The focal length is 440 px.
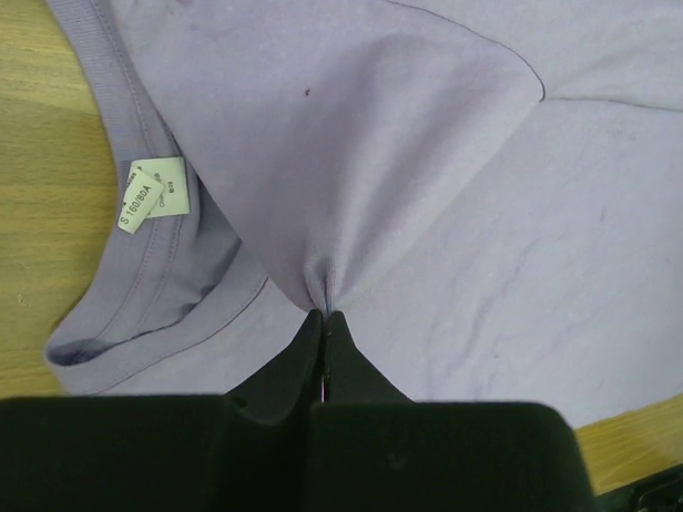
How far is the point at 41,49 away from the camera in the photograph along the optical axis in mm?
164

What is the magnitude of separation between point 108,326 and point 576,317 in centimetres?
34.2

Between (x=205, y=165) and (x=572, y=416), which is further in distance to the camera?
(x=572, y=416)

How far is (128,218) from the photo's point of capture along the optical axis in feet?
0.618

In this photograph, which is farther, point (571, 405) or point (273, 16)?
point (571, 405)

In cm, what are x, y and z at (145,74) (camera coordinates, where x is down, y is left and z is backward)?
(-7.5, 8.1, -17.9)

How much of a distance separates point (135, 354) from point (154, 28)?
145 millimetres

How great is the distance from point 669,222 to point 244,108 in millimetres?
381

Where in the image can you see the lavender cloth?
[325,294]

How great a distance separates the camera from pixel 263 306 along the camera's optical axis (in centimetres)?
23.2

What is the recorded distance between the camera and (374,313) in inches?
10.39

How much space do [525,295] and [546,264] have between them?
2.8 cm

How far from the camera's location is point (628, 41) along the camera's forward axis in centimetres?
29.3

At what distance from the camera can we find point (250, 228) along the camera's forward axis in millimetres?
189

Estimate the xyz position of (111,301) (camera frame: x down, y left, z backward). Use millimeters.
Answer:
(21, 105, -197)

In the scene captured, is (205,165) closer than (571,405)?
Yes

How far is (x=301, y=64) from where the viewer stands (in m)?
0.202

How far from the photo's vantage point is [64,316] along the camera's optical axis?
19.2cm
